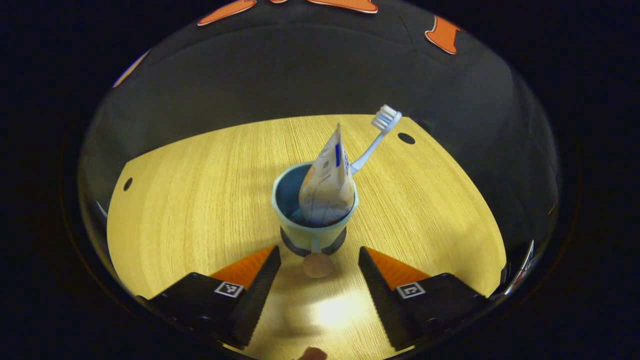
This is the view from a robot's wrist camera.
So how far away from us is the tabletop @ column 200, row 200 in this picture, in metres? 0.223 metres, roughly.
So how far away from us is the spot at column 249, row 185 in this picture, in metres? 0.245 metres, roughly.
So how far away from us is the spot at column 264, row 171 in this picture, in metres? 0.267 metres, roughly.
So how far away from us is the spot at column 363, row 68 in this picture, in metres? 0.260 metres, roughly.
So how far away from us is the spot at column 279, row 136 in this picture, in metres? 0.326 metres, roughly.
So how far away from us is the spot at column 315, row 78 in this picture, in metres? 0.275 metres, roughly.
